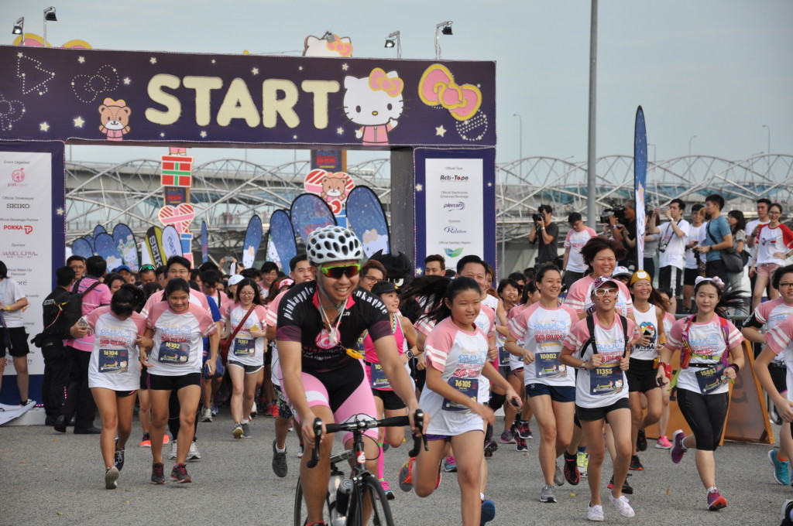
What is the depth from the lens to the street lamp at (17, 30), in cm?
2890.0
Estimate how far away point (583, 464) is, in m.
20.250
